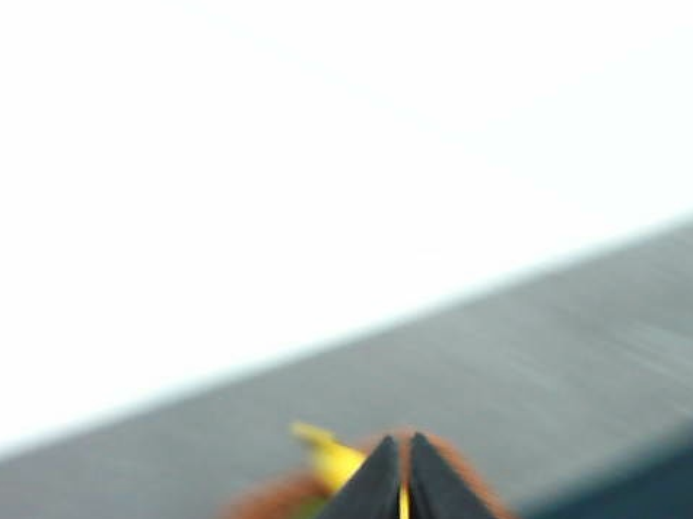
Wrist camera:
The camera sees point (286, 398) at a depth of 0.746 m.
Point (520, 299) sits 0.861 m from the camera.
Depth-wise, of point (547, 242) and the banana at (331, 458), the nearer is the banana at (331, 458).
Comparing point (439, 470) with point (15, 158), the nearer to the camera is point (439, 470).
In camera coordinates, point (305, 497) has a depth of 0.519 m.
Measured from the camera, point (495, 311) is 0.843 m away.
